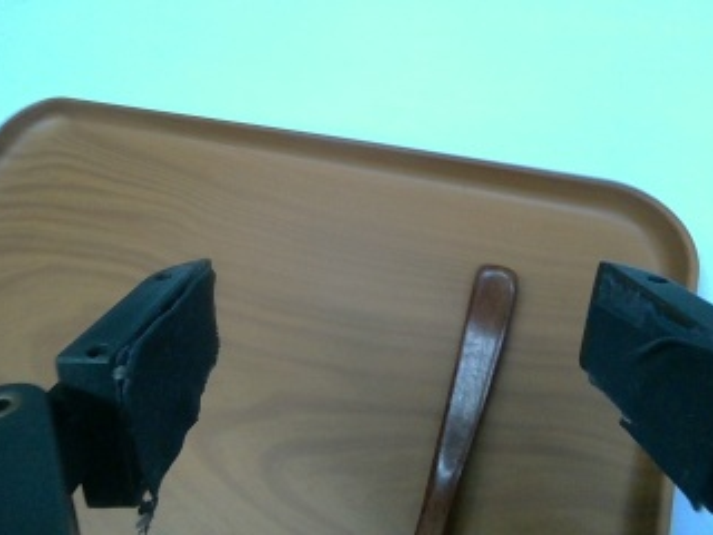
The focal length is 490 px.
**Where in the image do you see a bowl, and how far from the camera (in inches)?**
Not in the image

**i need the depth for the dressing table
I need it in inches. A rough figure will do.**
Not visible

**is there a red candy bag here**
No

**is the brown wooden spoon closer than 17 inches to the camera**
Yes

